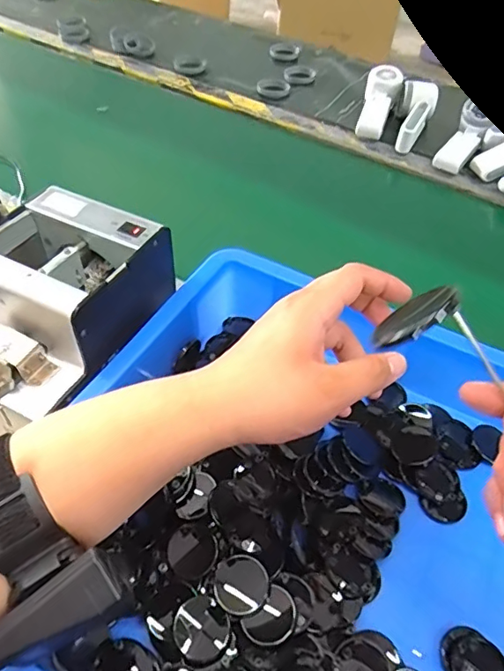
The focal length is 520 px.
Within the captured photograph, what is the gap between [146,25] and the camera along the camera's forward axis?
1.117m

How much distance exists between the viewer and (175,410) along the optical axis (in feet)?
0.939

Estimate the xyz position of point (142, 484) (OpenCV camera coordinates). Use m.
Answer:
(-0.061, 0.084, 0.291)

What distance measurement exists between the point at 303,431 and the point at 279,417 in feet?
0.057

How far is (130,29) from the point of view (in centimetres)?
108.0

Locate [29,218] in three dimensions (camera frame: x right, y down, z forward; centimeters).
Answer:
(-19.7, -10.3, 46.0)

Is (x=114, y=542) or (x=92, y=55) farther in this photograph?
(x=92, y=55)

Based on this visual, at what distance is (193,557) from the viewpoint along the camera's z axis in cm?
37.5

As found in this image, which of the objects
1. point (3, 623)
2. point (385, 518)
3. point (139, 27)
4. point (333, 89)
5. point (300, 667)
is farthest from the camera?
point (139, 27)

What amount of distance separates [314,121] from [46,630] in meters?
0.833

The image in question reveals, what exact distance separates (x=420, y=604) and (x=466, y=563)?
5.2cm

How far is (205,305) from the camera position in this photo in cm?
49.5

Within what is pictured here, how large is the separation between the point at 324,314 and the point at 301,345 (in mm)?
24

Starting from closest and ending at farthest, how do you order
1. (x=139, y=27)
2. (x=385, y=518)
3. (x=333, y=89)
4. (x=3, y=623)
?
(x=3, y=623) → (x=385, y=518) → (x=333, y=89) → (x=139, y=27)

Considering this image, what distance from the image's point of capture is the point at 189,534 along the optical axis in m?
0.381

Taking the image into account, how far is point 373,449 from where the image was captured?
44.9cm

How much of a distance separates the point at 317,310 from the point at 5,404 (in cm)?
25.9

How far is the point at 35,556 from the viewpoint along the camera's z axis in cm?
26.9

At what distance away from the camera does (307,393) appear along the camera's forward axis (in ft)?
0.938

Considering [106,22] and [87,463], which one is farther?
[106,22]

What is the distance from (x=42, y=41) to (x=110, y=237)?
35.32 inches

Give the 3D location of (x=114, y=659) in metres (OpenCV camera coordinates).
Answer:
(-0.094, 0.220, 0.353)

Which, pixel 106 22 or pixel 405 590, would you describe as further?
pixel 106 22
